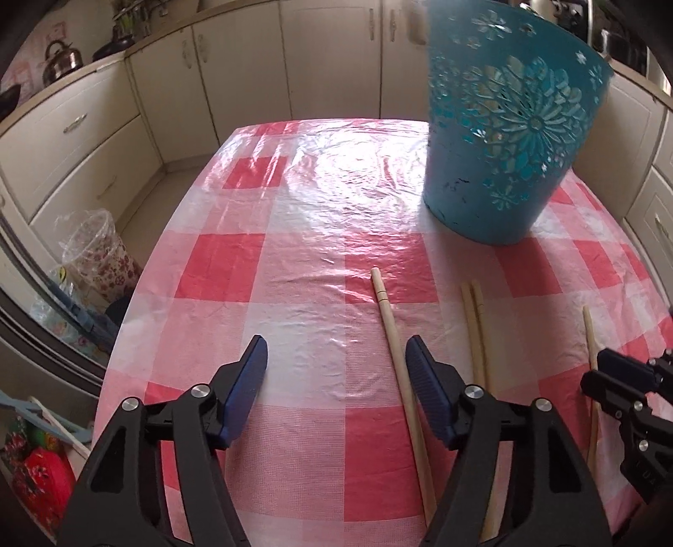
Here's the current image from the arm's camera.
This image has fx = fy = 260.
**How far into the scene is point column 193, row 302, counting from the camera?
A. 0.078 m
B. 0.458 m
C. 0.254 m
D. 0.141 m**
D

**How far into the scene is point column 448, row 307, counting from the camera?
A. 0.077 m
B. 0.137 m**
B

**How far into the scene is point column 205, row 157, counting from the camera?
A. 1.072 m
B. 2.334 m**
A

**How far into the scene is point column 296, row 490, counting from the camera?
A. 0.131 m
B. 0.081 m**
B

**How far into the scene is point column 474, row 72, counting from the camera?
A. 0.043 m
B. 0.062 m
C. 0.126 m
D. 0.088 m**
D

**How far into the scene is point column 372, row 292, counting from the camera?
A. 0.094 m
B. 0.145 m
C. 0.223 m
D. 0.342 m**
B

